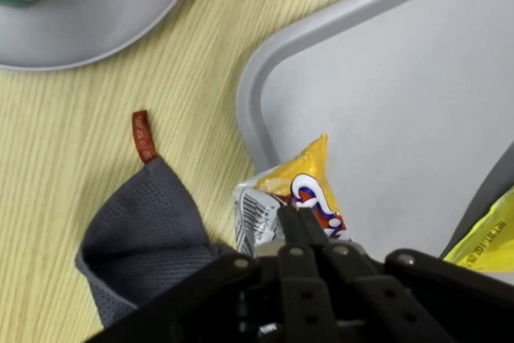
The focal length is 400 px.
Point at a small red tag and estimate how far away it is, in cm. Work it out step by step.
Position in the image: (139, 118)
Opposite edges: (137, 112), (149, 162)
Size in pixels = √((149 - 137)² + (162 - 112)²) = 51 px
Physical size ≈ 3.9 cm
Distance from the camera = focal length × physical size / size in pixels = 400 × 3.9 / 51 = 30.6 cm
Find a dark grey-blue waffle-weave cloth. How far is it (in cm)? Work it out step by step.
Position in the image: (146, 246)
Opposite edges: (82, 273), (194, 203)
Size in pixels = √((194 - 82)² + (273 - 203)²) = 132 px
Physical size ≈ 10.1 cm
Distance from the camera = focal length × physical size / size in pixels = 400 × 10.1 / 132 = 30.6 cm
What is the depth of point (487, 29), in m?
0.297
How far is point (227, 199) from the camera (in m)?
0.332
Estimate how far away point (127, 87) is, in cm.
30.1
